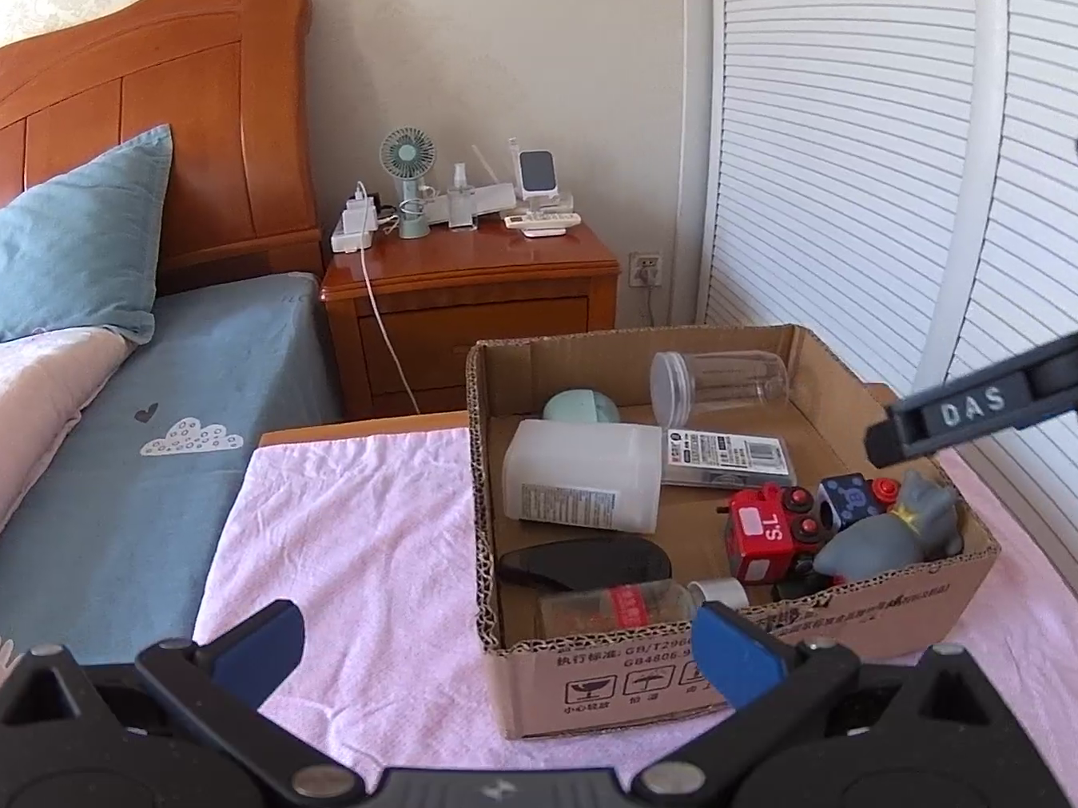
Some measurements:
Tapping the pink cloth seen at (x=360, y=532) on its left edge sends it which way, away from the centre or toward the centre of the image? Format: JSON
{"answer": "toward the centre"}
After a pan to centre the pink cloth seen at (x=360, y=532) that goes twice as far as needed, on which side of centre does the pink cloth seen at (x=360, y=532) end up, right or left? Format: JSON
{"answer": "right"}
